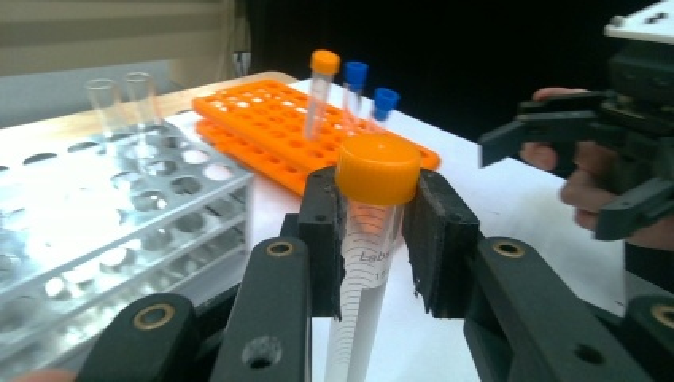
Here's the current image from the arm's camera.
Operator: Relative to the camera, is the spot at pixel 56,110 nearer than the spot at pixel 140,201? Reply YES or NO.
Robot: NO.
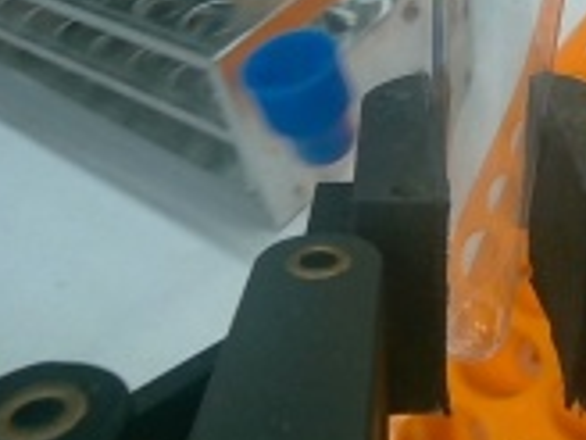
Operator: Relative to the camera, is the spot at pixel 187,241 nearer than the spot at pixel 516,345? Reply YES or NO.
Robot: NO.
